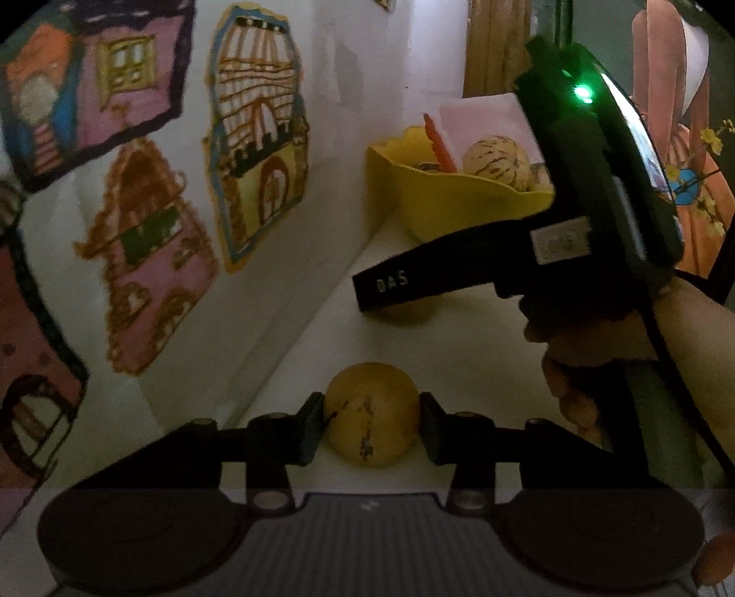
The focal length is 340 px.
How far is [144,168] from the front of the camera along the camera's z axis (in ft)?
0.214

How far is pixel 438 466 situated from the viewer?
0.147 meters

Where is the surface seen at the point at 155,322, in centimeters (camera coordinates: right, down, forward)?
(-5.9, 0.2, 8.2)

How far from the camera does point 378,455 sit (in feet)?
0.424

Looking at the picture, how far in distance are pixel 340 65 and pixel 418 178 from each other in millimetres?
102

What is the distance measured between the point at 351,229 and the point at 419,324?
0.100m

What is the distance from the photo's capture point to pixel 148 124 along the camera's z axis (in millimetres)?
61

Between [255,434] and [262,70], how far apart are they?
130 millimetres

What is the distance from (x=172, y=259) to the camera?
0.084 meters

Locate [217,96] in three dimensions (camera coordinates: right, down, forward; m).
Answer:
(-0.048, -0.070, 0.083)

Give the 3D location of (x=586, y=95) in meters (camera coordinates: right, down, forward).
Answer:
(0.061, -0.063, 0.066)

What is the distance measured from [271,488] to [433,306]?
0.199 metres

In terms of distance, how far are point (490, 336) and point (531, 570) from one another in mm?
199

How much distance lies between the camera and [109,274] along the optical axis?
6.3cm

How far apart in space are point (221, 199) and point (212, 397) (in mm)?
73

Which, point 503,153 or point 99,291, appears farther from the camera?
point 503,153

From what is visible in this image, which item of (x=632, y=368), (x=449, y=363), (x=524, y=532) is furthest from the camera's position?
(x=449, y=363)

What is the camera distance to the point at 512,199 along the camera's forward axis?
208 millimetres

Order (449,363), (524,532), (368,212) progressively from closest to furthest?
1. (524,532)
2. (449,363)
3. (368,212)

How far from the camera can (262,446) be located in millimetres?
82

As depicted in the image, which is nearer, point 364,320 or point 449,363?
point 449,363

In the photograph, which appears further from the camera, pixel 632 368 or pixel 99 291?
pixel 632 368

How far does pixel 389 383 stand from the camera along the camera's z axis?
137 millimetres
